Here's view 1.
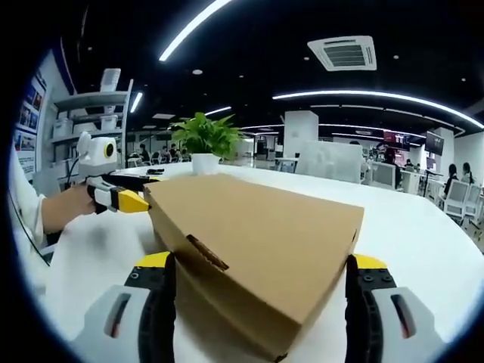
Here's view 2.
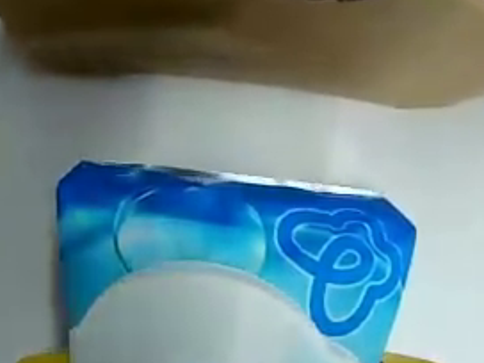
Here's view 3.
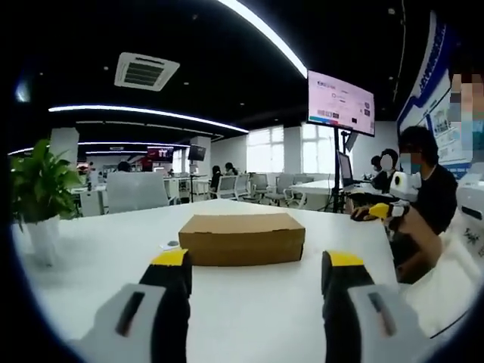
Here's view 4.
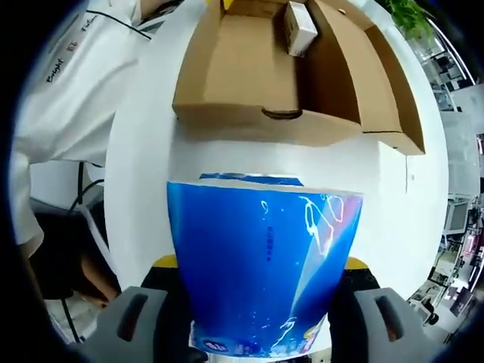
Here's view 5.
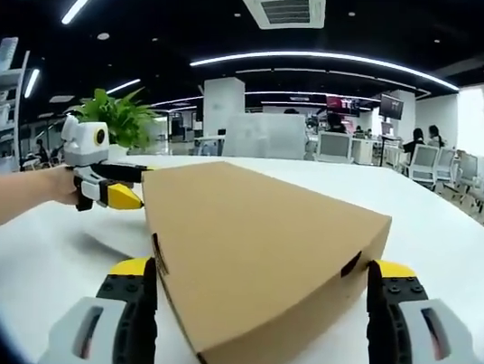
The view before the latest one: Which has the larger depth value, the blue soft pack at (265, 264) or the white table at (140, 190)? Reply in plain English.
The white table is further away.
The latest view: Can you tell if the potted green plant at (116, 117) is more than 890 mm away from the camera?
Nope
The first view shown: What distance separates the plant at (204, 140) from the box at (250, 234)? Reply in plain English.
675 mm or so.
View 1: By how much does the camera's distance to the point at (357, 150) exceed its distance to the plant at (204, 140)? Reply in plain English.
The gap is 164 mm.
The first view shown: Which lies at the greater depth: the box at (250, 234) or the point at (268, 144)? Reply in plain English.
The point at (268, 144) is more distant.
